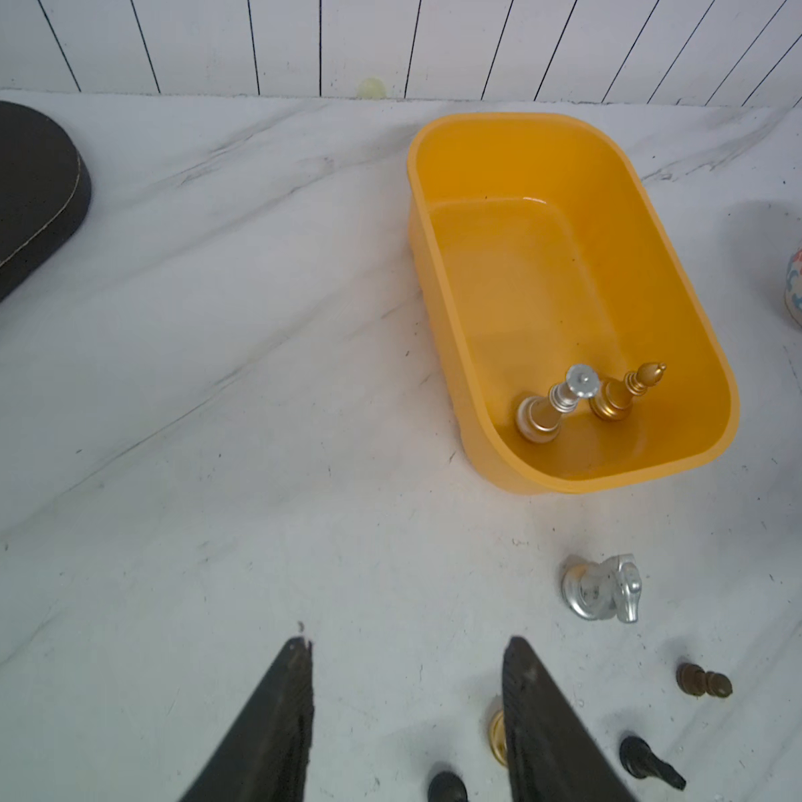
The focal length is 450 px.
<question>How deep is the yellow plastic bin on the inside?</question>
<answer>approximately 0.060 meters</answer>
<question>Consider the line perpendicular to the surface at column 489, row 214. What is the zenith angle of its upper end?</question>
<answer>approximately 3 deg</answer>
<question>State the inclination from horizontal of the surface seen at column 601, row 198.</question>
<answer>approximately 84 deg</answer>
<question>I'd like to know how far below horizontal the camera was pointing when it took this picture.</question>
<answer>approximately 66 deg</answer>
